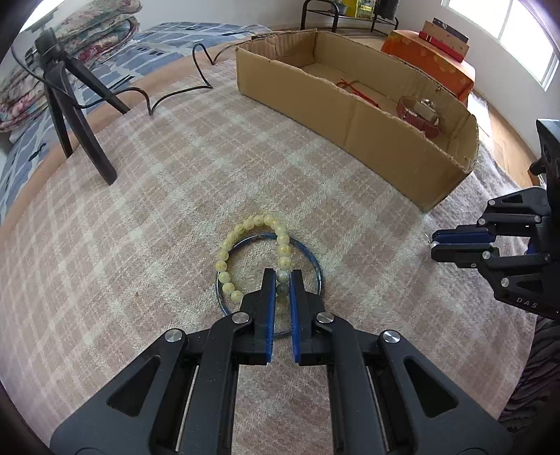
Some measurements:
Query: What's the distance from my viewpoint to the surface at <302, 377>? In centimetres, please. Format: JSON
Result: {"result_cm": 10.8}
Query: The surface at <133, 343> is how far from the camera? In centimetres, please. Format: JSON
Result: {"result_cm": 10.6}
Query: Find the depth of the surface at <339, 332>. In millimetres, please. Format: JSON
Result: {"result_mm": 71}
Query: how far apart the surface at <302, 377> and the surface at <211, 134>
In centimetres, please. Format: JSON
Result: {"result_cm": 21.7}
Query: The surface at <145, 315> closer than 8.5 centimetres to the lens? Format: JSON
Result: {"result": false}
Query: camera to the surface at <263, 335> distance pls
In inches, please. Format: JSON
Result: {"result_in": 2.9}
